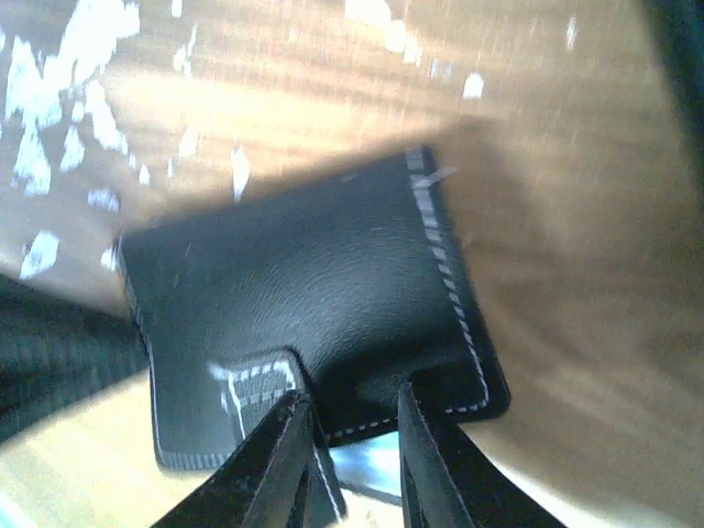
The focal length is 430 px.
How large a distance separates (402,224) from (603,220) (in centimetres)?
4.2

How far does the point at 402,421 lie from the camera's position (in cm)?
9.1

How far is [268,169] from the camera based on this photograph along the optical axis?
0.412 ft

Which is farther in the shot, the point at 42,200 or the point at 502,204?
the point at 42,200

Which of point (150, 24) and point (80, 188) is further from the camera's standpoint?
point (80, 188)

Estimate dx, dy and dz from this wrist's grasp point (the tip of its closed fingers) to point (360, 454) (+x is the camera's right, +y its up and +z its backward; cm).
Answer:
(0.1, -1.7, -1.7)

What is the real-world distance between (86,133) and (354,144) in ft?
0.384

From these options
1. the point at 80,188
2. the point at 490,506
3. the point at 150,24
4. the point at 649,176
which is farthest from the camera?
the point at 80,188

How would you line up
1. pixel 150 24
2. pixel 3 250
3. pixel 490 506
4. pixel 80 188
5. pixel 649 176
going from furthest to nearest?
pixel 3 250 → pixel 80 188 → pixel 150 24 → pixel 649 176 → pixel 490 506

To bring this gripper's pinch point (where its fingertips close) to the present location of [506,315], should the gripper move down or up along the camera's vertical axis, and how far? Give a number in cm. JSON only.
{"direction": "up", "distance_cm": 2.2}

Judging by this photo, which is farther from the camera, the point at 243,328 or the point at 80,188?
the point at 80,188

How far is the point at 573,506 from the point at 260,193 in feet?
0.373

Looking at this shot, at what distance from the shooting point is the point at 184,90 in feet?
0.451

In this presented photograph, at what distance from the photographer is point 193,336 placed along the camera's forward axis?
4.86 inches

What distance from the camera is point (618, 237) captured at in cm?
8.7

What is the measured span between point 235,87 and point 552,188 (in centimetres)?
9.3

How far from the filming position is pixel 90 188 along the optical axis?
167 mm

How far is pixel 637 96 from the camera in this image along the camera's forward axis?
0.082 meters

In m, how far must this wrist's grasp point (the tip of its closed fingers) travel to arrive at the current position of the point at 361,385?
0.007

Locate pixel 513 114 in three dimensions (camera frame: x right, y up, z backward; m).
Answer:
(0.035, 0.033, -0.093)

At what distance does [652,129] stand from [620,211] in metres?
0.016

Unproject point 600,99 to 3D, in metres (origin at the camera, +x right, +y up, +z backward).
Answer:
(0.049, 0.033, -0.085)

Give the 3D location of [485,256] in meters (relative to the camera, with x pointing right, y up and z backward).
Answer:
(0.031, 0.002, -0.100)

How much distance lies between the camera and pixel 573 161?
8.9cm

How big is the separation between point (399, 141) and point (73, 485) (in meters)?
0.219

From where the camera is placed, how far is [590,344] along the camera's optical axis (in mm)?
92

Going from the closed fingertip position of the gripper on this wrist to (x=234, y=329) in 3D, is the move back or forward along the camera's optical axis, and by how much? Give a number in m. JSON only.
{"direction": "forward", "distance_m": 0.022}
